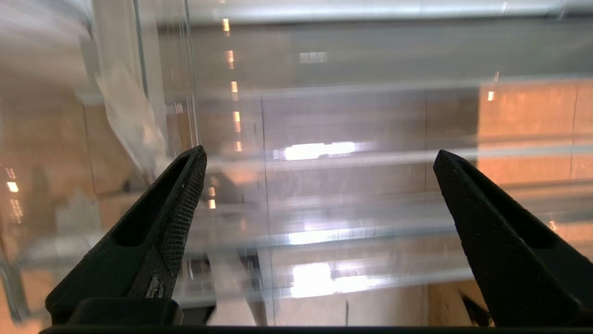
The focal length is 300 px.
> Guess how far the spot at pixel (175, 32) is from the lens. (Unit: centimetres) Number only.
27.7
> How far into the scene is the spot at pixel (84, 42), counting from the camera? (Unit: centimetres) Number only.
28.1
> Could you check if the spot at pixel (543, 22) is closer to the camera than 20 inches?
Yes
